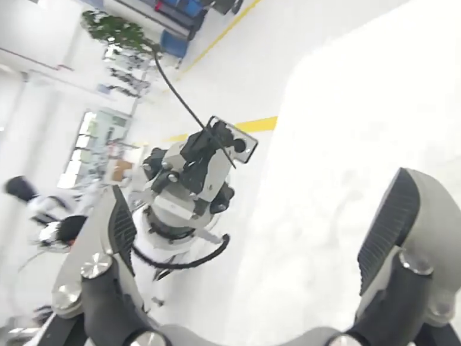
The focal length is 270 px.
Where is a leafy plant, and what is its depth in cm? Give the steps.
Position in the image: (118, 32)
Edge pixels: (112, 45), (122, 17)
Size in the image = sqrt((122 - 112)^2 + (45 - 17)^2) = 30 px
True size: about 56.5 cm
Depth = focal length * true size / size in the image = 270 * 56.5 / 30 = 508.5 cm
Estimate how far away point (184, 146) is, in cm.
20.9
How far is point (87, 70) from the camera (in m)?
5.74
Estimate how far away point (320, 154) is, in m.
0.41
